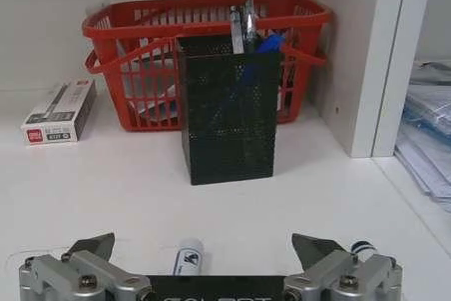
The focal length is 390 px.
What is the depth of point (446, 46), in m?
0.543
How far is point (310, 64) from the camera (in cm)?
38.5
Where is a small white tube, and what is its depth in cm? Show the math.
Pixel: (188, 263)
Opposite edges: (176, 255), (202, 259)
Size in pixels = sqrt((202 - 176)**2 + (259 - 255)**2) = 26 px
True size ~ 1.6 cm
Distance from the camera = focal length * true size / size in pixels = 390 * 1.6 / 26 = 24.0 cm
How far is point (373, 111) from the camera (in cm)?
33.7
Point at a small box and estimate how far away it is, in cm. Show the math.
Pixel: (57, 119)
Opposite edges: (26, 118), (90, 108)
Size in pixels = sqrt((90 - 26)**2 + (118 - 108)**2) = 65 px
True size ~ 7.6 cm
Distance from the camera = focal length * true size / size in pixels = 390 * 7.6 / 65 = 45.6 cm
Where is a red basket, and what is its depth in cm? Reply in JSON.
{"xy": [131, 33], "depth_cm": 35.7}
